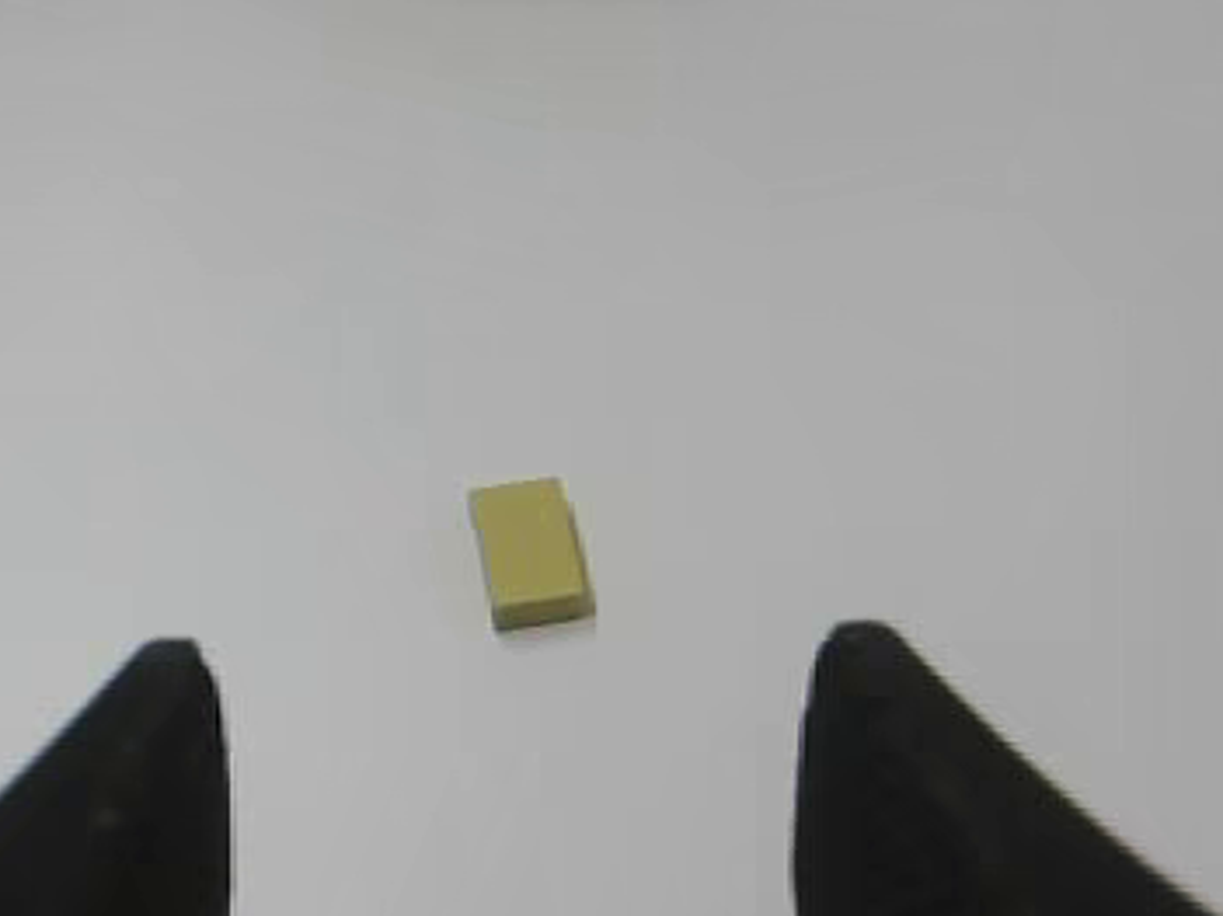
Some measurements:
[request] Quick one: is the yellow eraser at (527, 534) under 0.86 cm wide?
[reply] no
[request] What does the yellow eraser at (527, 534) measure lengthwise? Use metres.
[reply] 0.032 m
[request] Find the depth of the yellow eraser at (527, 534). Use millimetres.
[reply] 376 mm
